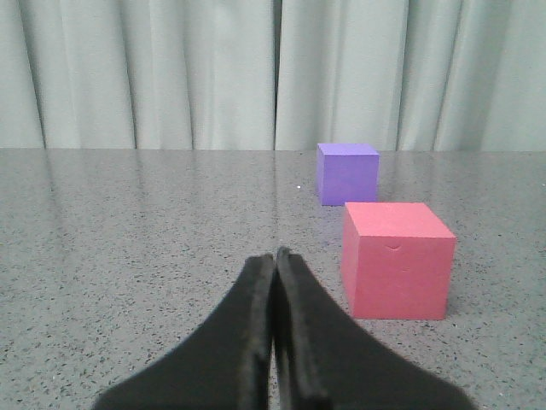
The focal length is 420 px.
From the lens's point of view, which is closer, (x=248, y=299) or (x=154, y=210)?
(x=248, y=299)

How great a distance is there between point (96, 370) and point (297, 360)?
20.2 centimetres

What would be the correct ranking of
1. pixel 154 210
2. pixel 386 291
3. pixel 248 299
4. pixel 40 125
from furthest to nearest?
pixel 40 125, pixel 154 210, pixel 386 291, pixel 248 299

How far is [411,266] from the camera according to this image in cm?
26.3

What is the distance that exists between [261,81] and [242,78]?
0.031 meters

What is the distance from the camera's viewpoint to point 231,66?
0.683m

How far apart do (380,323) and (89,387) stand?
17.4cm

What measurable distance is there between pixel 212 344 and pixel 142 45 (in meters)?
0.690

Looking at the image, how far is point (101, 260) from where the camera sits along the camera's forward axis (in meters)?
0.348

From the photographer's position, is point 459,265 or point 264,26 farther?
point 264,26

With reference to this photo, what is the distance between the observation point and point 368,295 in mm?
271

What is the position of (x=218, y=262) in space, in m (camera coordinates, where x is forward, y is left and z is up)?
(0.344, 0.045, -0.063)

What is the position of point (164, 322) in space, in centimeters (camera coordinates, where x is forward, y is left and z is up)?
(27.0, 7.0, -8.8)

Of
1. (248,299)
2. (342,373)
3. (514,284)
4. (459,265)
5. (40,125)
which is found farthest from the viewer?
(40,125)

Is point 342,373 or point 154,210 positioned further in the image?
point 154,210

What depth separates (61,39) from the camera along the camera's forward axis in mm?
666

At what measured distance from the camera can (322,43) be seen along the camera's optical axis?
0.681m

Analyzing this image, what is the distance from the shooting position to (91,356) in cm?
24.1

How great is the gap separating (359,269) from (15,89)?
66.1cm

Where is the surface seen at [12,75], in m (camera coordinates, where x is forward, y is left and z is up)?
(0.673, 0.417, 0.176)

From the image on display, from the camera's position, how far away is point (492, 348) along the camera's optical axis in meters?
0.250

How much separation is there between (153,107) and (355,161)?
0.405 metres

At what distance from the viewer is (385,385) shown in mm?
61
